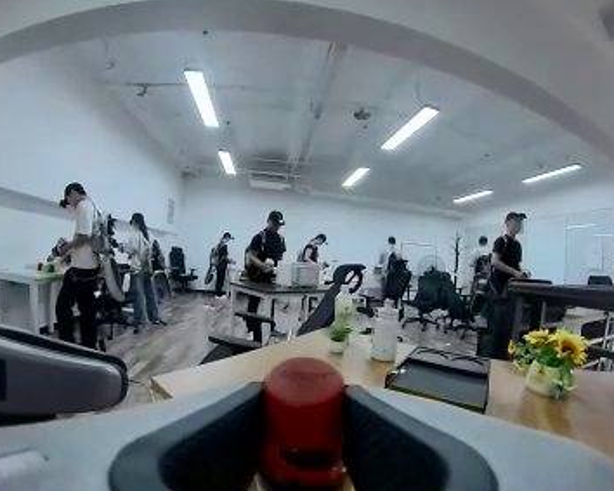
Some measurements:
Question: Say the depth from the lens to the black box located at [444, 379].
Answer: In camera coordinates, the black box located at [444, 379] has a depth of 49.3 cm.

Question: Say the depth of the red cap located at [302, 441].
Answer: In camera coordinates, the red cap located at [302, 441] has a depth of 8.1 cm.

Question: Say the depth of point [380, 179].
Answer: In camera coordinates, point [380, 179] has a depth of 586.1 cm.

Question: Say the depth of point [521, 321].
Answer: In camera coordinates, point [521, 321] has a depth of 111.0 cm.

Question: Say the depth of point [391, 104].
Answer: In camera coordinates, point [391, 104] has a depth of 374.6 cm.

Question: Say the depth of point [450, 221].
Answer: In camera coordinates, point [450, 221] has a depth of 565.1 cm.

